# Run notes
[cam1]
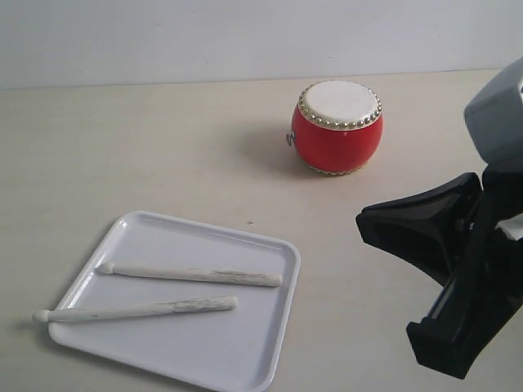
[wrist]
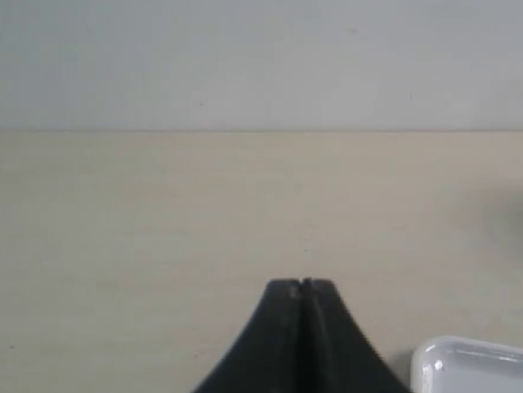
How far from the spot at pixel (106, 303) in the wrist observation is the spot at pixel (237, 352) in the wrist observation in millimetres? 363 mm
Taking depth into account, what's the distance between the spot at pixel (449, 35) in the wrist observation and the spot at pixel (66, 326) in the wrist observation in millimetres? 497 mm
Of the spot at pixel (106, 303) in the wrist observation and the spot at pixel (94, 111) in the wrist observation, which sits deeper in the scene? the spot at pixel (94, 111) in the wrist observation
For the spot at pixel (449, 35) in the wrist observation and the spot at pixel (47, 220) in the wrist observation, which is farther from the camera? the spot at pixel (449, 35) in the wrist observation
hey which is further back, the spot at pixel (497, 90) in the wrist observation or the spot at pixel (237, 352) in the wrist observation the spot at pixel (497, 90) in the wrist observation
